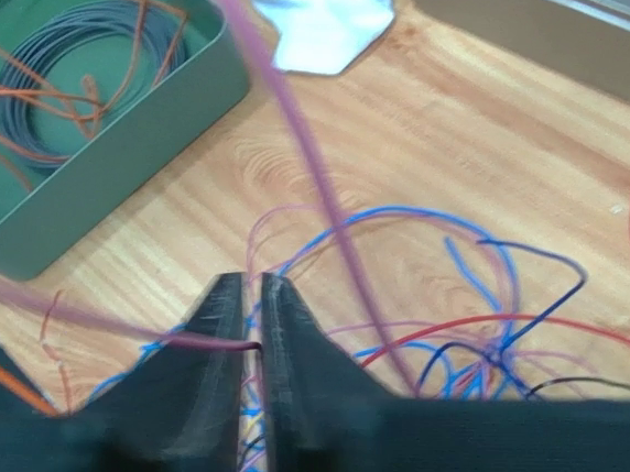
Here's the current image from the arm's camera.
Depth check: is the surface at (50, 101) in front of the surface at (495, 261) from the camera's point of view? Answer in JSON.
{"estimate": false}
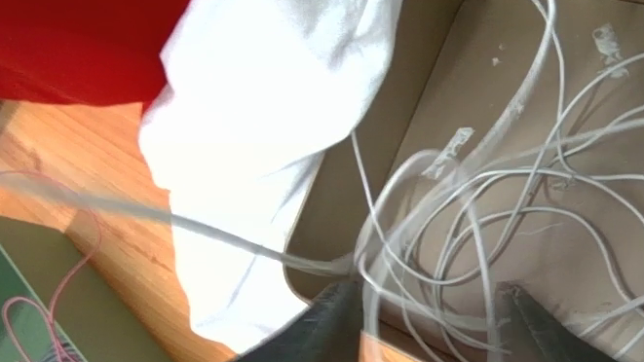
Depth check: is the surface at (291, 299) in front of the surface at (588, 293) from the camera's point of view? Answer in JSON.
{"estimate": false}
